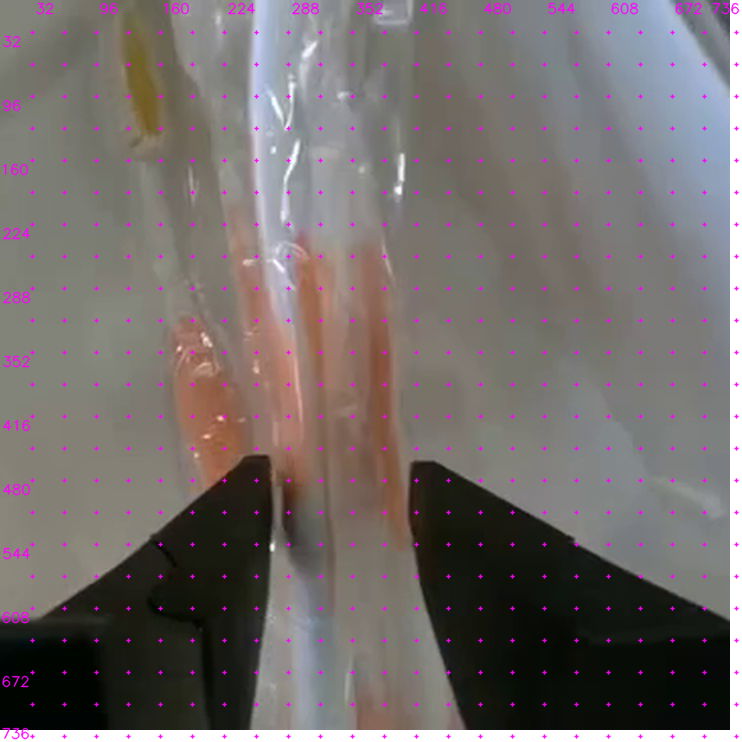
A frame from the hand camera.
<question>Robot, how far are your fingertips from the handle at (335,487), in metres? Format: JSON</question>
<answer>{"value_m": 0.010}</answer>
